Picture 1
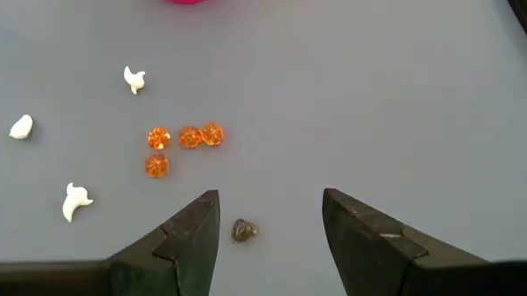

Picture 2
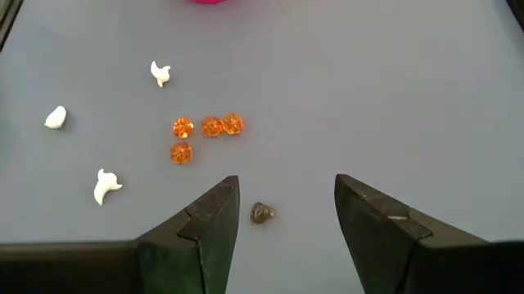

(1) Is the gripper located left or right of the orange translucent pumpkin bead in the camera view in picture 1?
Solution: right
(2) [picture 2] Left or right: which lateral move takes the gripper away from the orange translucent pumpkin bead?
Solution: right
